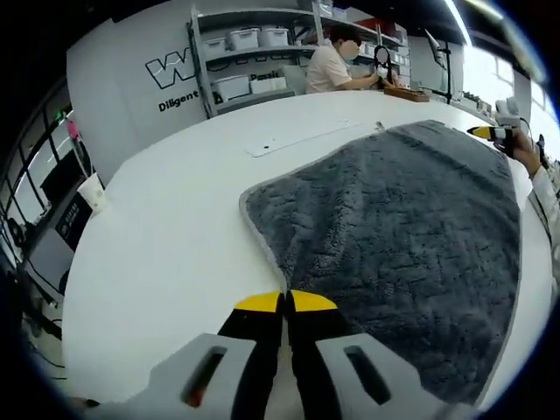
(1) How far do you reckon the thin pale strip at 297,139 is from the white table at 165,237?
a. 28.7 centimetres
b. 18.1 centimetres
Solution: a
(2) how far away is the grey plush towel at 394,219 from the surface at 243,199
a. 15.6 centimetres
b. 8.4 centimetres
Solution: a
(3) Depth comparison between the grey plush towel at 394,219 and the white table at 165,237: which is farther?
a. the white table
b. the grey plush towel
Solution: a
(4) If you measured from the camera, would the thin pale strip at 297,139 or the surface at 152,136 be closer?
a. the surface at 152,136
b. the thin pale strip at 297,139
Solution: b
(5) Which is the more faraway one, the surface at 290,164 or the surface at 210,297?
a. the surface at 210,297
b. the surface at 290,164
Solution: b
(6) Tell me which of the surface at 159,316 and the surface at 151,284 is more distant from the lens.
a. the surface at 159,316
b. the surface at 151,284
Solution: b
(7) Is it the case that the surface at 365,248 lies farther from the camera than the surface at 243,199?
a. No
b. Yes
Solution: a
